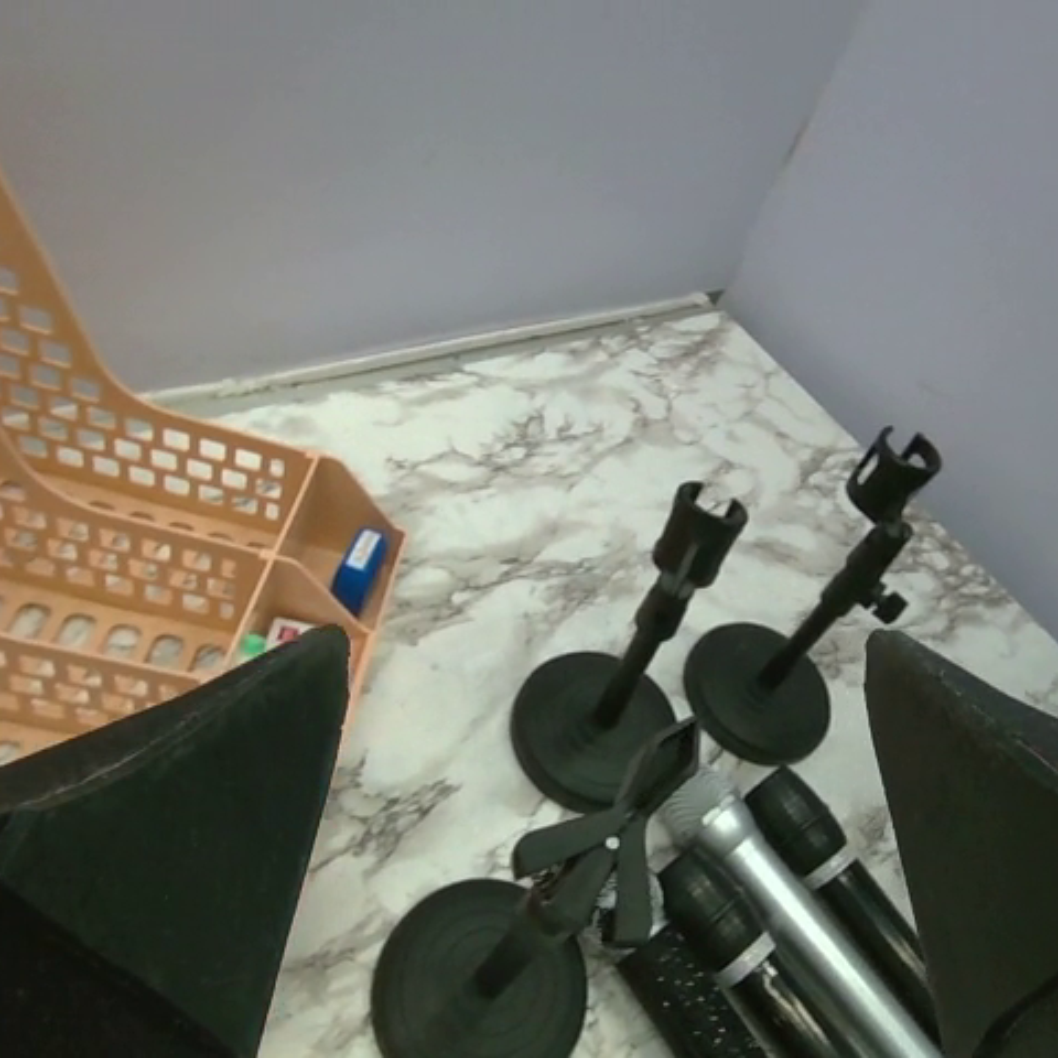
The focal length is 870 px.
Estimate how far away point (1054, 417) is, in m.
0.780
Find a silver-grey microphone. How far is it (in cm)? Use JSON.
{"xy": [708, 816], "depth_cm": 50.7}
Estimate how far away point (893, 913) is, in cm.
52.0
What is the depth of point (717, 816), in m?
0.508
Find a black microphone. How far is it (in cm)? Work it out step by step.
Position in the image: (721, 926)
Edges: (726, 988), (777, 949)
Size in the image = sqrt((777 - 726)^2 + (988 - 949)^2) = 64 px
Actual size ≈ 3.4 cm
Depth = focal length * actual size / size in the image = 870 * 3.4 / 64 = 46.2 cm
